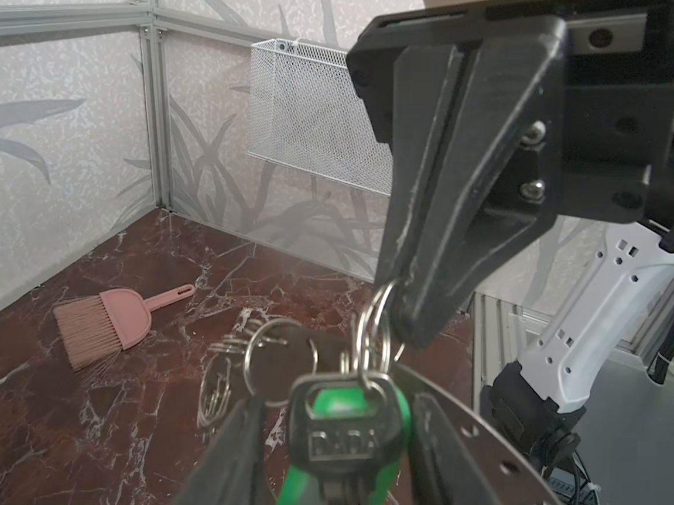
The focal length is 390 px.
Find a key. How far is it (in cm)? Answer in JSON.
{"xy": [346, 443], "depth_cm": 8.1}
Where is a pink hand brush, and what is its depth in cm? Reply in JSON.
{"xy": [104, 324], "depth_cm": 59.5}
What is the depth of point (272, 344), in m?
0.106
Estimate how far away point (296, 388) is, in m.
0.088
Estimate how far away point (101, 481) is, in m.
0.432
